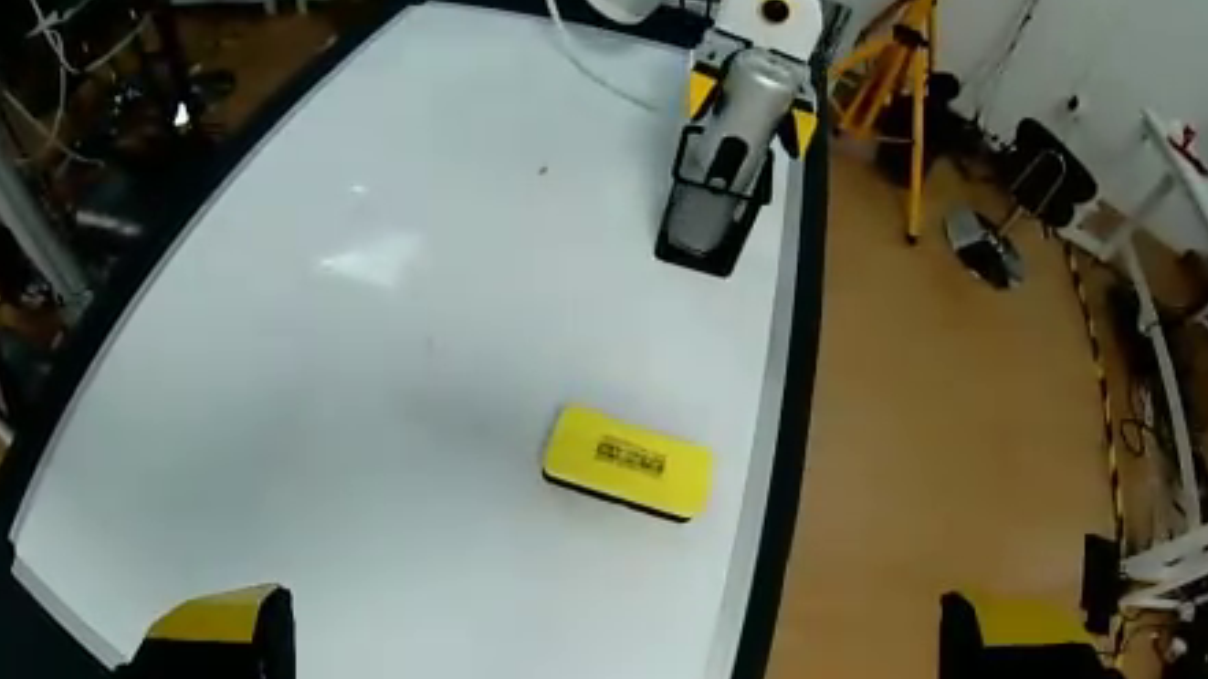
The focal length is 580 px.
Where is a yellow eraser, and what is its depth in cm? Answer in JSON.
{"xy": [606, 458], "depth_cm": 37.7}
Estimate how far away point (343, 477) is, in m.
0.36
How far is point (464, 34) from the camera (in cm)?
67.8
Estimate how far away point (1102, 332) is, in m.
1.71
